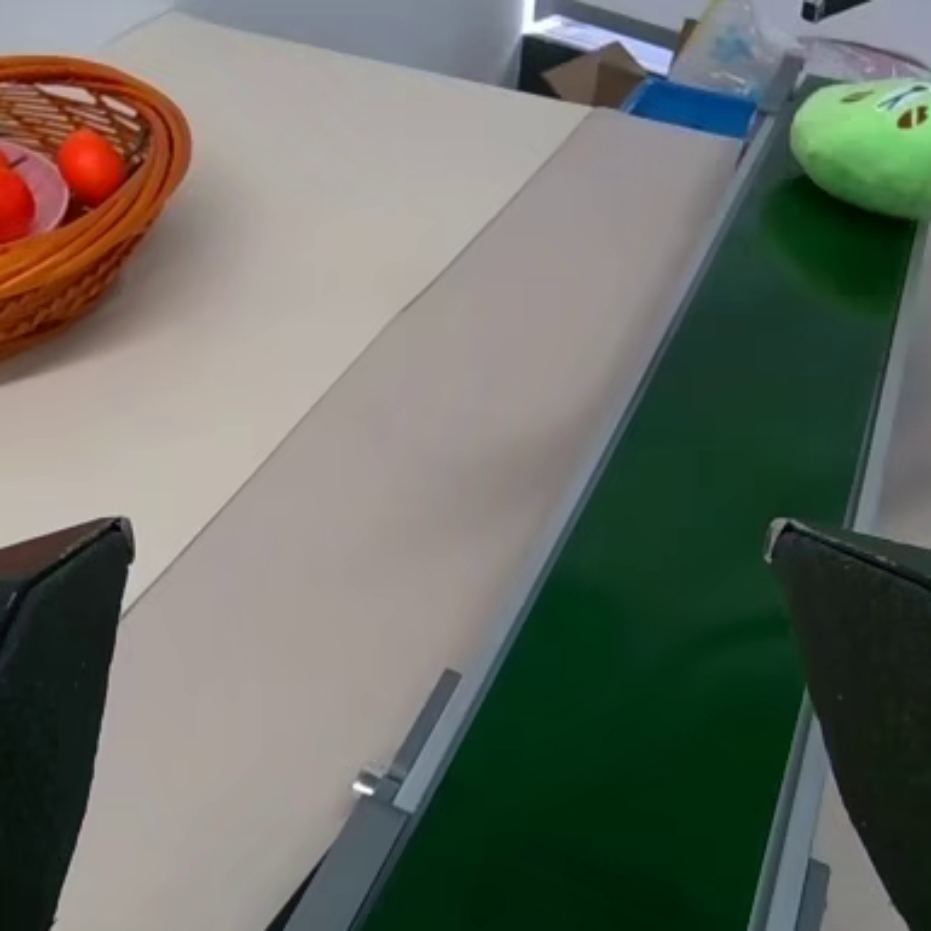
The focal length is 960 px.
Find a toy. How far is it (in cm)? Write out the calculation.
Location: (895, 148)
Endpoints: (880, 210), (923, 80)
Apparent size = sqrt((923 - 880)**2 + (210 - 80)**2) = 137 px
Physical size ~ 6.5 cm
Distance = focal length * physical size / apparent size = 960 * 6.5 / 137 = 45.5 cm
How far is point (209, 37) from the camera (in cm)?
79.5
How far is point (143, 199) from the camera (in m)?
0.439
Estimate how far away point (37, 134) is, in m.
0.530
